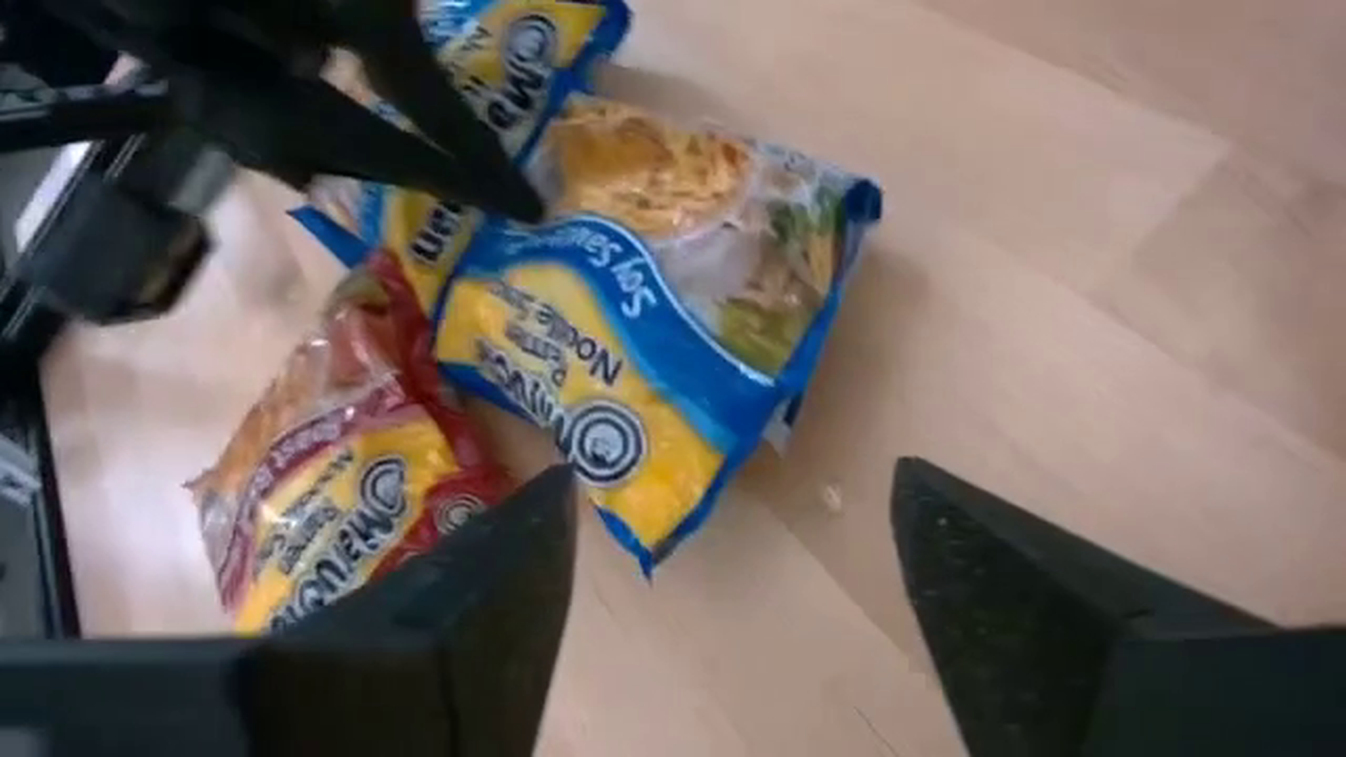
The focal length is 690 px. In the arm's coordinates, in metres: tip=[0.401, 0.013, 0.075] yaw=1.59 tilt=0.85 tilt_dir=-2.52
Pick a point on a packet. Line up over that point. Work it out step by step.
Packet: pixel (352, 474)
Spot straight below the gripper: (885, 533)
Offset right in the picture: about -0.167 m
Offset up in the picture: about 0.024 m
Picture right, in the arm's axes = (cos(yaw), sin(yaw)) = (cos(1.59), sin(1.59)) = (-0.019, 1.000)
Picture up, in the arm's axes = (-sin(yaw), cos(yaw)) = (-1.000, -0.019)
Move = offset right * picture right + offset up * picture up = -0.167 * (-0.019, 1.000) + 0.024 * (-1.000, -0.019) = (-0.021, -0.167) m
Target = tip + move = (0.401, 0.013) + (-0.021, -0.167) = (0.380, -0.154) m
Length of the move = sqrt((-0.021)^2 + (-0.167)^2) = 0.168 m
Lined up to begin with (within 0.02 m)? 0.168 >= 0.02, so no
